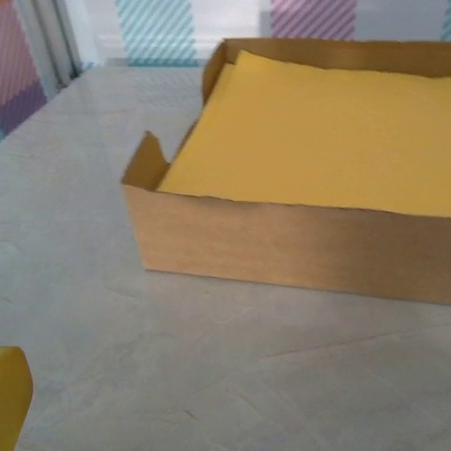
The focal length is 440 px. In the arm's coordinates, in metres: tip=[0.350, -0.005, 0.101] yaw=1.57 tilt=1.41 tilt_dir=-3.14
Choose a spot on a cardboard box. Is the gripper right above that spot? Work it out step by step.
Cardboard box: at (341, 248)
Where the gripper would land: below the image
Gap right in the image ≈ 0.040 m
Gap up in the image ≈ 0.092 m
Image right, in the arm's axes = (cos(yaw), sin(yaw)) = (cos(1.57), sin(1.57)) = (0.001, 1.000)
Image up, in the arm's axes = (-sin(yaw), cos(yaw)) = (-1.000, 0.001)
Move = gap right × image right + gap up × image up = 0.040 × (0.001, 1.000) + 0.092 × (-1.000, 0.001) = (-0.092, 0.040) m
New position = tip + move = (0.350, -0.005) + (-0.092, 0.040) = (0.258, 0.035) m
Distance to move = √((-0.092)² + 0.040²) = 0.100 m
Lined up (within 0.02 m)? 0.100 ≥ 0.02, so no
